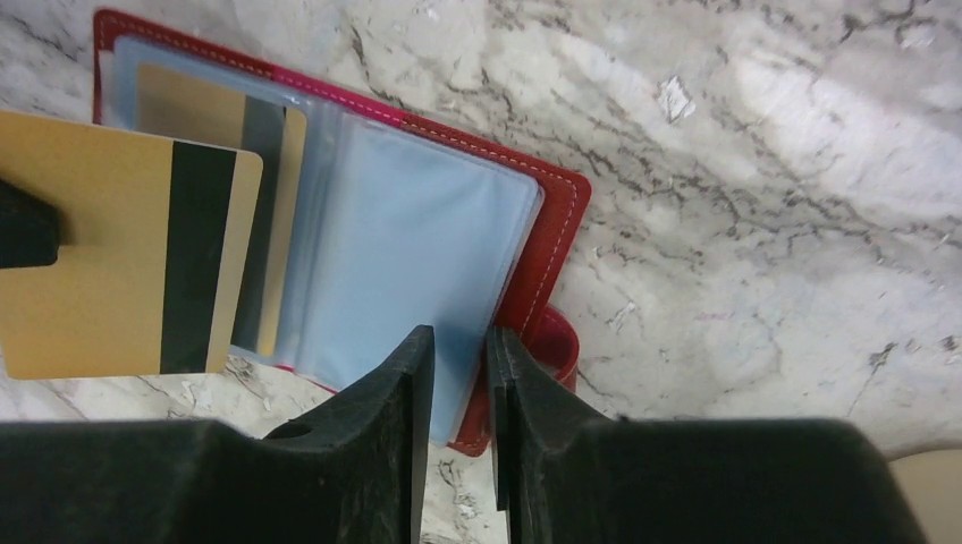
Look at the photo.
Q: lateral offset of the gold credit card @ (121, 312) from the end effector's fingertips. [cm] 9.2 to the left
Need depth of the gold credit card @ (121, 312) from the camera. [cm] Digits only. 13.2
